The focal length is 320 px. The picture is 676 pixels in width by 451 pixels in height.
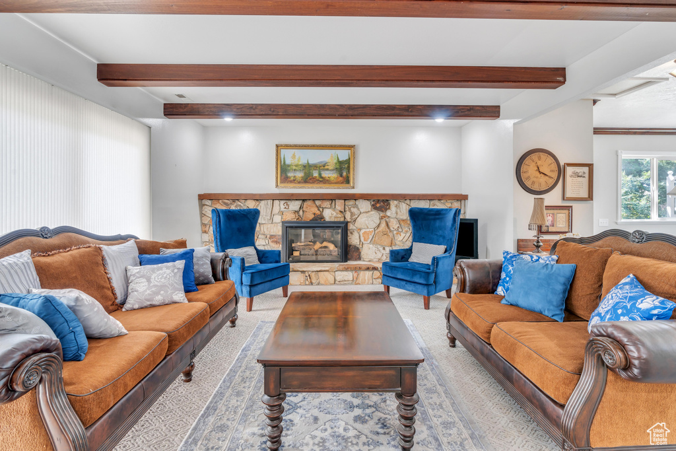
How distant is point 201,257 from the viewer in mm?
3018

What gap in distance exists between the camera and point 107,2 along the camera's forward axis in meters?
1.83

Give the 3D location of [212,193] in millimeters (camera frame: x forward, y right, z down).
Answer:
(5141, -1996, -506)

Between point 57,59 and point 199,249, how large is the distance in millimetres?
1884

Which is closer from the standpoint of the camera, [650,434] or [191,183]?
[650,434]

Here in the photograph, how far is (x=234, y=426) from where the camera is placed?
171 cm

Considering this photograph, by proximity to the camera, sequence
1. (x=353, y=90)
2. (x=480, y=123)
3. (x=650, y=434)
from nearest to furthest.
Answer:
(x=650, y=434) < (x=353, y=90) < (x=480, y=123)

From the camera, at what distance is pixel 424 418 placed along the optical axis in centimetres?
179

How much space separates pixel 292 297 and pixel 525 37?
279 cm

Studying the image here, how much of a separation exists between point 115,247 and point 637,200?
24.4 ft

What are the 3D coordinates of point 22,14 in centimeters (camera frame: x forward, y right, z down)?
(222, -218, -145)

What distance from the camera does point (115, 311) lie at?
2.29 meters

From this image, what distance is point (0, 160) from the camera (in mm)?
2332

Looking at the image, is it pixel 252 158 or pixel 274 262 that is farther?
pixel 252 158

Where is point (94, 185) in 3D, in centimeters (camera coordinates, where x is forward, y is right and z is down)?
(333, -252, -42)

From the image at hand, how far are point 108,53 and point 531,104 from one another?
430 centimetres

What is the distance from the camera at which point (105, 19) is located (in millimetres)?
2291

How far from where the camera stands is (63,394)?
3.92ft

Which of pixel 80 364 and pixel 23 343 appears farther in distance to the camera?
pixel 80 364

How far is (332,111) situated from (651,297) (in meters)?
3.56

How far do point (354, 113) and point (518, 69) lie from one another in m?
1.87

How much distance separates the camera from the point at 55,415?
1157 mm

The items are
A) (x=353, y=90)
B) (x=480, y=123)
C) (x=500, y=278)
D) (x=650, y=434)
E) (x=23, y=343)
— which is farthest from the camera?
(x=480, y=123)
